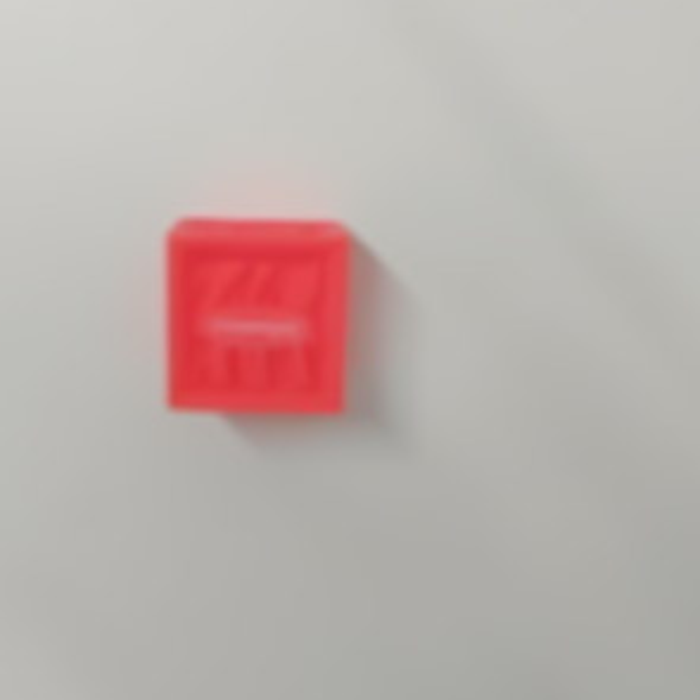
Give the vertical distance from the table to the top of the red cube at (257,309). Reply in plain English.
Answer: It reaches 4.8 centimetres.
